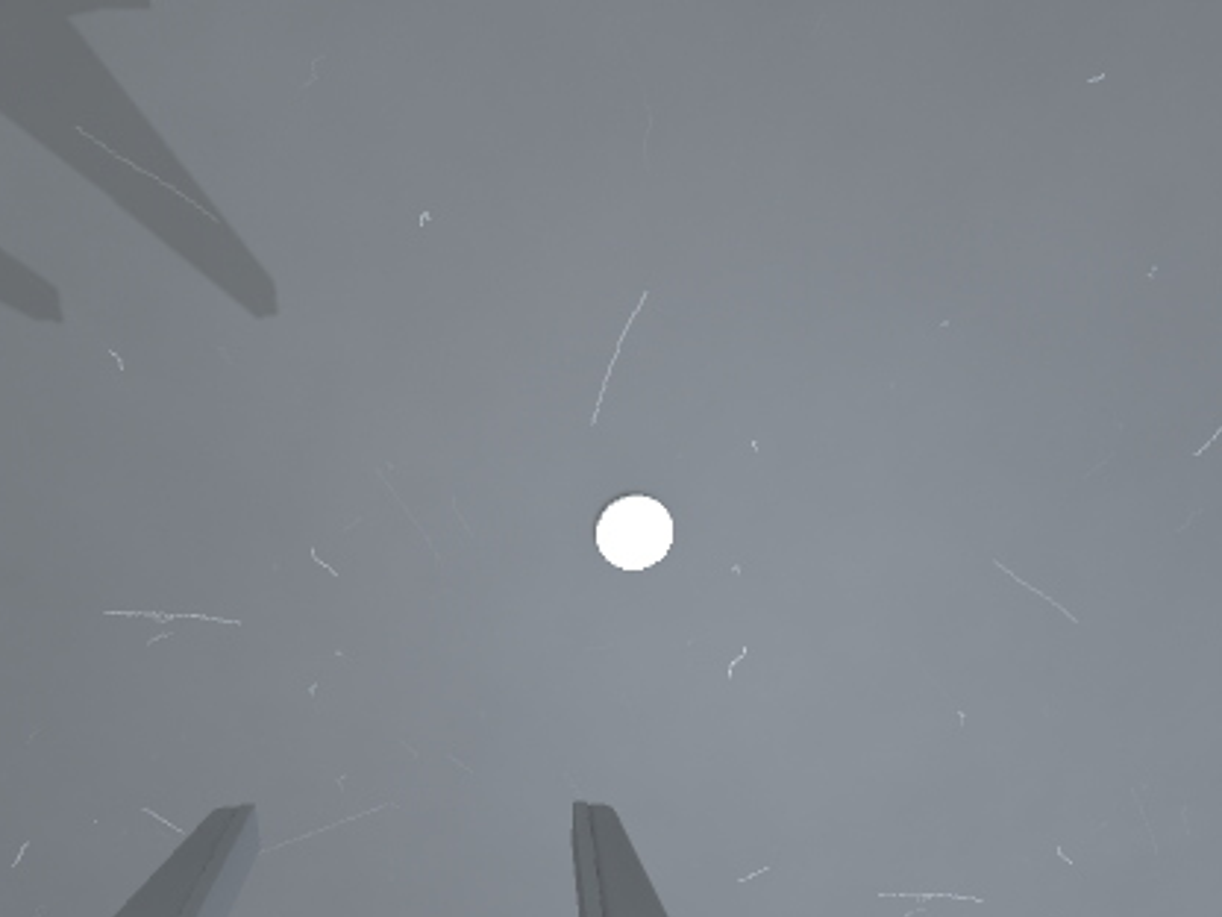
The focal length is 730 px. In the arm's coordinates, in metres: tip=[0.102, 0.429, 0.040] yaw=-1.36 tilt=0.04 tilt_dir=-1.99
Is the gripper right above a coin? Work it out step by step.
Coin: pixel (635, 533)
Where the gripper would land: (456, 531)
Error right in the image: about 0.048 m
Error up in the image: about -0.001 m
Image right, in the arm's axes = (cos(yaw), sin(yaw)) = (cos(-1.36), sin(-1.36)) = (0.209, -0.978)
Image up, in the arm's axes = (-sin(yaw), cos(yaw)) = (0.978, 0.209)
Move = error right * image right + error up * image up = 0.048 * (0.209, -0.978) + (-0.001) * (0.978, 0.209) = (0.009, -0.047) m
New position = tip + move = (0.102, 0.429) + (0.009, -0.047) = (0.111, 0.382) m
Distance to move = sqrt(0.009^2 + (-0.047)^2) = 0.048 m
Lined up (within 0.02 m)? 0.048 >= 0.02, so no
